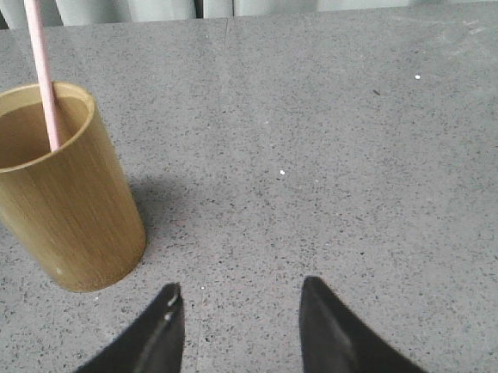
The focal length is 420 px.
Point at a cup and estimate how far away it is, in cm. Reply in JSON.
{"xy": [64, 199], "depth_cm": 24.2}
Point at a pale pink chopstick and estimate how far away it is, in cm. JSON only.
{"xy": [39, 46], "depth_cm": 25.8}
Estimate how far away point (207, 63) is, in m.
0.512
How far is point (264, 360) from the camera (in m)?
0.274
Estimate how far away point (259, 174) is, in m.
0.384
